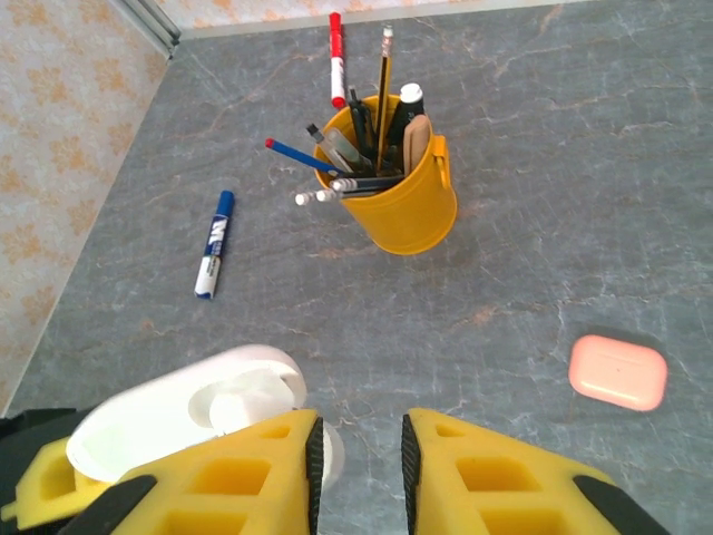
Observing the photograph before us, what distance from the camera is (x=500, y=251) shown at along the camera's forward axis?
0.383 meters

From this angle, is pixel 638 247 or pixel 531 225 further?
pixel 531 225

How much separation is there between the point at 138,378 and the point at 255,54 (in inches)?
17.72

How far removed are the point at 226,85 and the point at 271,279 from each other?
315 mm

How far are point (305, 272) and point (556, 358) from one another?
246 millimetres

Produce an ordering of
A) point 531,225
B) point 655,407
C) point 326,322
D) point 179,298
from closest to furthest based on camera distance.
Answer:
1. point 655,407
2. point 531,225
3. point 326,322
4. point 179,298

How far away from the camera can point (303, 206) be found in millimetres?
480

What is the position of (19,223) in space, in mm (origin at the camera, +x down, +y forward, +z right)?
(-55, 590, -467)

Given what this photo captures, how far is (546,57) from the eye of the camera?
17.13 inches

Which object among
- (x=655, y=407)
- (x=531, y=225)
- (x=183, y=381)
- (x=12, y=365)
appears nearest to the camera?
(x=183, y=381)

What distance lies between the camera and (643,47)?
1.316 ft

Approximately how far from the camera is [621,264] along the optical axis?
0.344 m

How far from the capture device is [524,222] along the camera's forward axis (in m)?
0.385

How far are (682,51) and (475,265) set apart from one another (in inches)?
10.50

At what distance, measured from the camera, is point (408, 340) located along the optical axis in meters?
0.386

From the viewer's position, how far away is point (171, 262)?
52.5cm

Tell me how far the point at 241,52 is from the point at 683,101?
1.763 feet

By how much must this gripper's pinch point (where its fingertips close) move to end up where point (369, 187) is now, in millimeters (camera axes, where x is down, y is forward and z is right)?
(-87, 205, 5)

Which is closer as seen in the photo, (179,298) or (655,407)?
(655,407)

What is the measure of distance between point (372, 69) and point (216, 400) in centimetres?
48.9

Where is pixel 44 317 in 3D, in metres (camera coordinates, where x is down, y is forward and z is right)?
(0.078, 0.636, -0.467)

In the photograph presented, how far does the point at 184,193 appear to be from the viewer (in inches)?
22.00

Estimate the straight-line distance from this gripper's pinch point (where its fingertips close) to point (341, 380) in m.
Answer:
0.311

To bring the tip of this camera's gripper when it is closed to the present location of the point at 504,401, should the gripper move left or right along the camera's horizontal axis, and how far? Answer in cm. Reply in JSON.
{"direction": "right", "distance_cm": 11.2}

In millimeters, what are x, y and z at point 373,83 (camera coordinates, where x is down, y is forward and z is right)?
(-211, 506, 15)

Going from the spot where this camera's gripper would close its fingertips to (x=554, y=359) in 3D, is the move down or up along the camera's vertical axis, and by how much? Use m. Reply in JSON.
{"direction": "down", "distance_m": 0.039}

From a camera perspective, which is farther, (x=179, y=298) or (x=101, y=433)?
(x=179, y=298)
